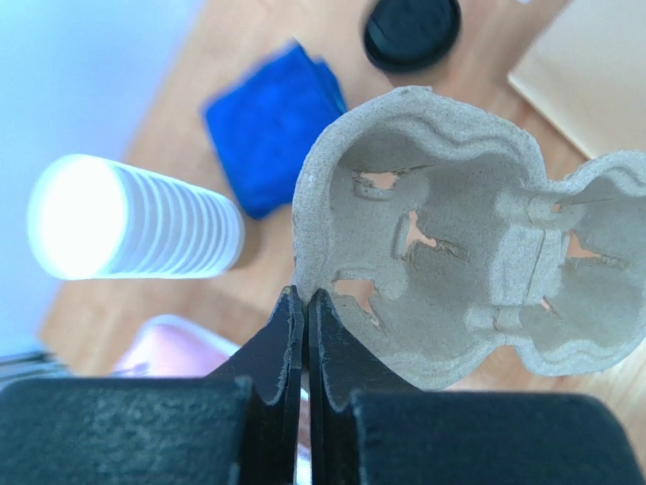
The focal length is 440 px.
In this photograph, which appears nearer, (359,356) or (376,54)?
(359,356)

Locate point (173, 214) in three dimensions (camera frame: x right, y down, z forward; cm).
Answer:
(-11.7, -2.2, 34.0)

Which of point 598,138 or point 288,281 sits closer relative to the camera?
point 598,138

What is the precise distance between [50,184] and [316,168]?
26.8 centimetres

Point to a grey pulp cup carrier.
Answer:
(500, 262)

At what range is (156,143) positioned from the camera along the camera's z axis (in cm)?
57.9

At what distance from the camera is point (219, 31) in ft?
1.85

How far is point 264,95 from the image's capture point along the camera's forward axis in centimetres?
50.3

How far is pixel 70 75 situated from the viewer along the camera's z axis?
482mm

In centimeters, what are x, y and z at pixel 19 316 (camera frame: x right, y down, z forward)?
(-42.0, 10.2, 58.4)

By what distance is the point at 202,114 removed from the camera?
52.9cm

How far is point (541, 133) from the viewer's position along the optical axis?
0.44 meters

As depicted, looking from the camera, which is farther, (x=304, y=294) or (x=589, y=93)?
(x=589, y=93)

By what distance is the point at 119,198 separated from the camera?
29.1cm

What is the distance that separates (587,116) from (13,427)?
0.50m

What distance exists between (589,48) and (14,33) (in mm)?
561

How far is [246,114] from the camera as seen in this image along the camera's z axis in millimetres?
508

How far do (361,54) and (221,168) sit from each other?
21.5 centimetres
